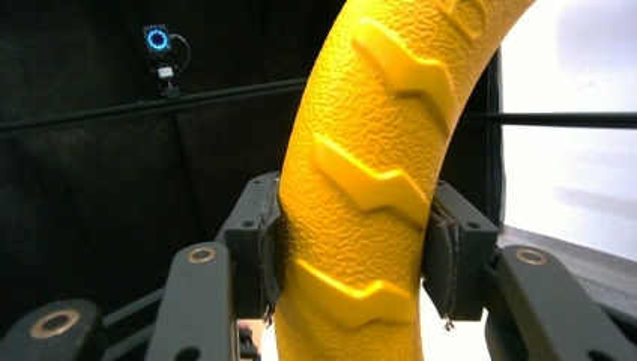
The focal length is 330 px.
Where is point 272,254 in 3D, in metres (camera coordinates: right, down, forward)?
(-0.011, 0.019, 0.083)

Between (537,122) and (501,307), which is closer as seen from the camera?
(501,307)

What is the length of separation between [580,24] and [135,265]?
1962 mm

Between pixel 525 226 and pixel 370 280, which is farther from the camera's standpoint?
pixel 525 226

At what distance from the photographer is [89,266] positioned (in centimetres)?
111.9

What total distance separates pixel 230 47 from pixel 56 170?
69.9 centimetres

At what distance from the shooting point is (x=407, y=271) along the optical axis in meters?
0.081

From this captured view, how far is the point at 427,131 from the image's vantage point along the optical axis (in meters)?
0.075

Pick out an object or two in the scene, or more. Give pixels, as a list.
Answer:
- yellow ring (359, 187)

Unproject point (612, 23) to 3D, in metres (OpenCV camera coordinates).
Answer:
(1.106, -0.589, 1.224)

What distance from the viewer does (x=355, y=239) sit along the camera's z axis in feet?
0.252

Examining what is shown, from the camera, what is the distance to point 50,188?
1023mm

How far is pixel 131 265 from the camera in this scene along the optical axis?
1.183 meters

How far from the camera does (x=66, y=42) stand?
38.10 inches

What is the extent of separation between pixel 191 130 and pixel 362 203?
48.45 inches

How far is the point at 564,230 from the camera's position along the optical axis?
5.267 ft

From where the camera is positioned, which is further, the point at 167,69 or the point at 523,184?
the point at 523,184

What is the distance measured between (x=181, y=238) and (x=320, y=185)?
1.307 meters
